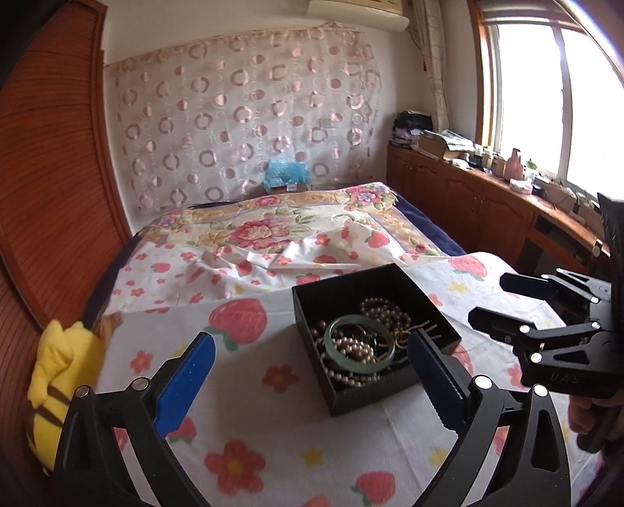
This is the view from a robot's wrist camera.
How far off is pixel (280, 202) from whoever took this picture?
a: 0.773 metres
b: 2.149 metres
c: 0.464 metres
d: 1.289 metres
d
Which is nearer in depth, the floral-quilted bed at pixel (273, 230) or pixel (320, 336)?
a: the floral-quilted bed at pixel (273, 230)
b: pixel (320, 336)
b
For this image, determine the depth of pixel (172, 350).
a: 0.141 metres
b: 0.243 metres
b
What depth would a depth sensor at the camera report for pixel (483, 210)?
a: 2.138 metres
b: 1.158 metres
b
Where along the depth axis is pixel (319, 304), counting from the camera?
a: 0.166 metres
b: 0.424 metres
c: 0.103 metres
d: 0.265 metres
d
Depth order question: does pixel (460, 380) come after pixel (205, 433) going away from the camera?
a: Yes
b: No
b
